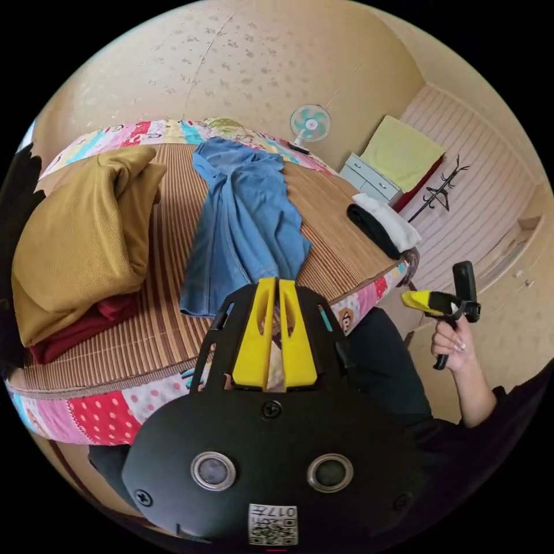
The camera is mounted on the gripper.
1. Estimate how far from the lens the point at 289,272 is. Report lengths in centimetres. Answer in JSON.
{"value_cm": 35.1}
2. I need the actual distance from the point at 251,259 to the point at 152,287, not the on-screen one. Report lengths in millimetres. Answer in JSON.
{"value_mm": 190}
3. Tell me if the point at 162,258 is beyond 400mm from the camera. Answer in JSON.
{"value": false}
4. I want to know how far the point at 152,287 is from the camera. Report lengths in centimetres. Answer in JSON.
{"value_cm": 22.0}
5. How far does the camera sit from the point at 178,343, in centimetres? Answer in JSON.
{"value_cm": 19.5}
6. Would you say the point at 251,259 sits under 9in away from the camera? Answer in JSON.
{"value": false}
